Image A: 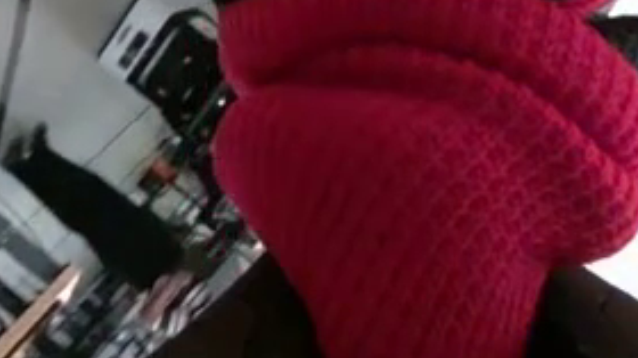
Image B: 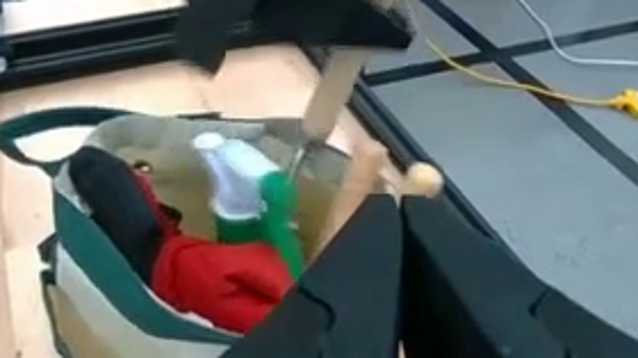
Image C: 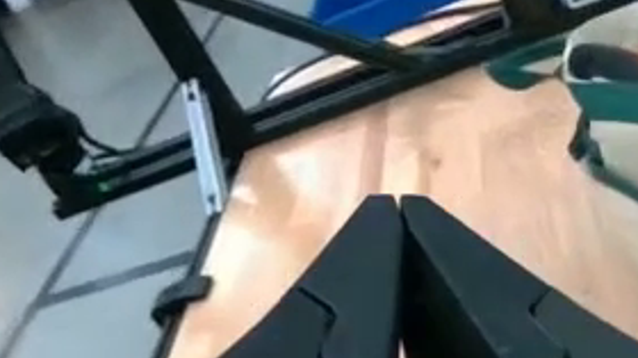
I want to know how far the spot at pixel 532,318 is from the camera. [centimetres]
6.8
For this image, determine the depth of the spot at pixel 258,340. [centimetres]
6.6
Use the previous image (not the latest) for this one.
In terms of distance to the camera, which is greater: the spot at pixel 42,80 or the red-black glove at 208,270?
spot at pixel 42,80
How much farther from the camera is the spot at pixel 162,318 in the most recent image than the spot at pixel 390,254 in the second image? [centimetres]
59.1
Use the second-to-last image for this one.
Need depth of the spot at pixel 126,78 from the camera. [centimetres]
69.4
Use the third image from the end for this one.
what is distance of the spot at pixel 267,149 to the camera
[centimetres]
7.5
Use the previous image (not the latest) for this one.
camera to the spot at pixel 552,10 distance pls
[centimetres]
269.1
